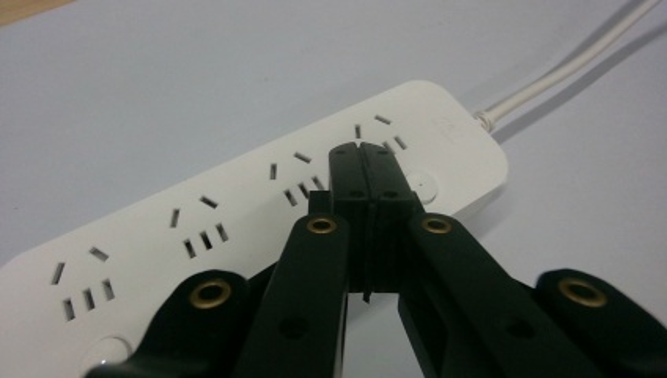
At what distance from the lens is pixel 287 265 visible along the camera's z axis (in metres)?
0.066

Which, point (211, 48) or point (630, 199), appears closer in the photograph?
point (630, 199)

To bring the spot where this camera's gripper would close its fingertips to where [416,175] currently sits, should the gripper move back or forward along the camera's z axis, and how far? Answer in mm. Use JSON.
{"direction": "forward", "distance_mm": 37}

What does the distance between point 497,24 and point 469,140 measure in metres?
0.143

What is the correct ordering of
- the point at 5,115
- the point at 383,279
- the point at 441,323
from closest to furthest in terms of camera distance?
the point at 441,323 < the point at 383,279 < the point at 5,115

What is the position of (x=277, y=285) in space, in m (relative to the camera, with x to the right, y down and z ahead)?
(-0.010, 0.017, 0.061)

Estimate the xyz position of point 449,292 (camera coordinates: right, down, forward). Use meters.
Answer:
(0.020, 0.018, 0.060)

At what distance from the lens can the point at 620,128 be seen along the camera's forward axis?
20.4 cm

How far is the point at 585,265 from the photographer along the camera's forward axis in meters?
0.162

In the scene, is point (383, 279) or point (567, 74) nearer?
point (383, 279)

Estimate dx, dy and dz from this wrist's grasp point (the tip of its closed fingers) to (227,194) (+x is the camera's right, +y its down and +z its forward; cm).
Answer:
(-4.7, 0.7, 2.9)

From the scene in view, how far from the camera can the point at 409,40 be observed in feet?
0.762

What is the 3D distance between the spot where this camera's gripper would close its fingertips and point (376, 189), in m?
0.021

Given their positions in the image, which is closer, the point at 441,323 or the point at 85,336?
the point at 441,323

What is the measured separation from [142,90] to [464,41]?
0.691 feet

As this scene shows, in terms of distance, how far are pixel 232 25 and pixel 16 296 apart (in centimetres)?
19.2

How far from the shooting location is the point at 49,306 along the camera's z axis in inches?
4.50

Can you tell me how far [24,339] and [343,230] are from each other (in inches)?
4.49

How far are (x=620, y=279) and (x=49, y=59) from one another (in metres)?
0.337

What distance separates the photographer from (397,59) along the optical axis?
0.223m

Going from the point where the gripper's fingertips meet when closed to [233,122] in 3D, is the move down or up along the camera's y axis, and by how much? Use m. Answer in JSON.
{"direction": "up", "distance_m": 0.033}

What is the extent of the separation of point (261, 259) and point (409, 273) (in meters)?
0.065

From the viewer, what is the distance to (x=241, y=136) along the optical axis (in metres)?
0.188

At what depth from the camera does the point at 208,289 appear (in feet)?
0.207

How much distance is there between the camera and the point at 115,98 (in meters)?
0.196

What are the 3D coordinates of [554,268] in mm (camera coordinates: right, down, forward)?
(105, 38, 161)

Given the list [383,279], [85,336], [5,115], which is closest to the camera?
[383,279]
